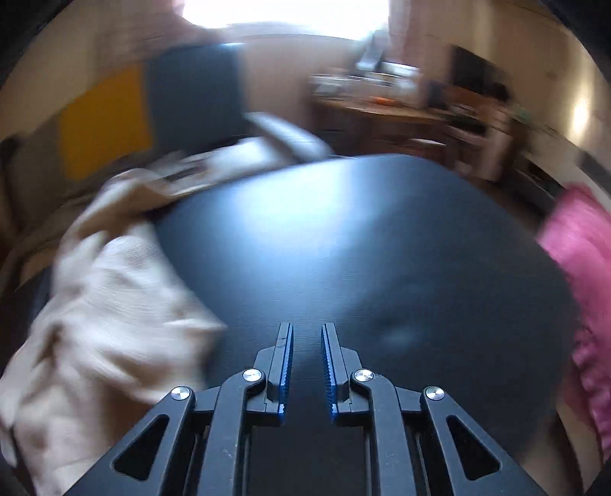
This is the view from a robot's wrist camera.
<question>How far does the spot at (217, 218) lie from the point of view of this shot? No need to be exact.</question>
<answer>29 cm.</answer>
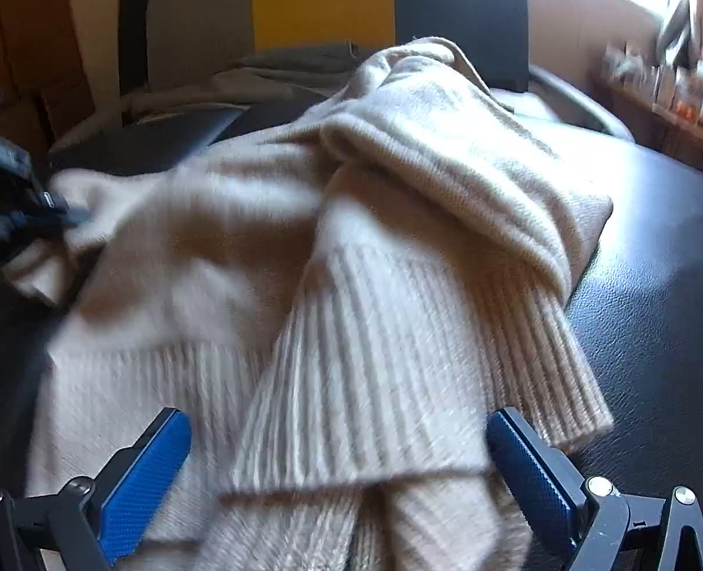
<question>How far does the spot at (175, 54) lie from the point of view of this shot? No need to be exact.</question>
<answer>72 cm.</answer>
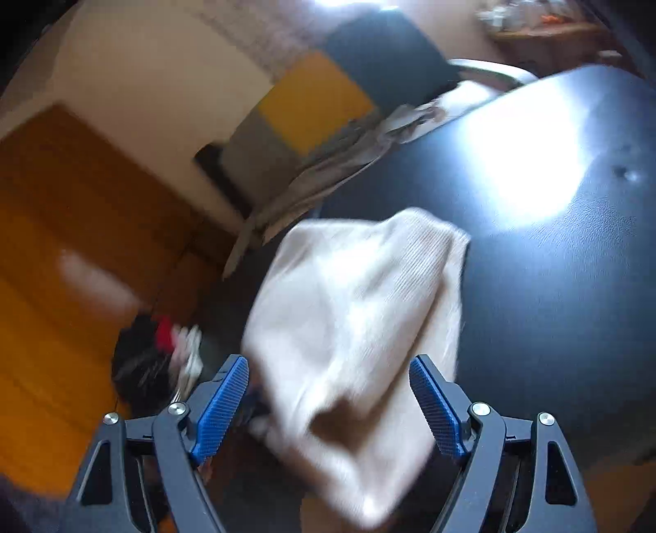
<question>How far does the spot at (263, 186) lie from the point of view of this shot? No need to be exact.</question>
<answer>110 cm.</answer>
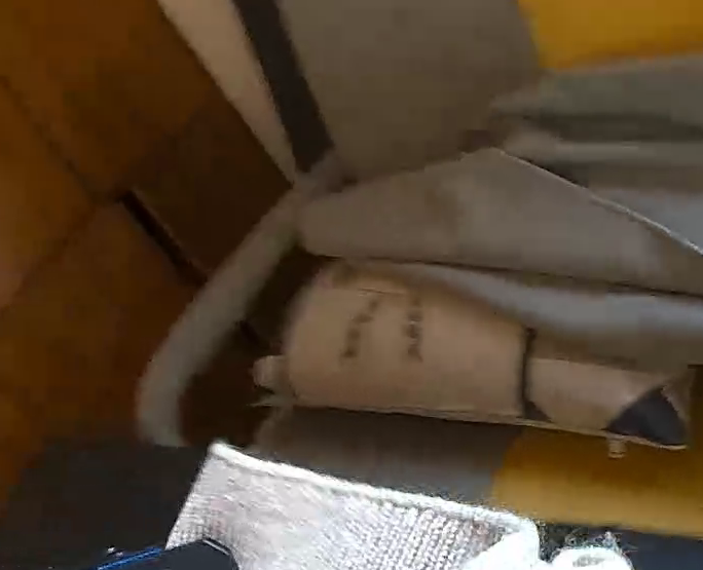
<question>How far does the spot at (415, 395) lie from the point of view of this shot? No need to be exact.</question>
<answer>54 cm.</answer>
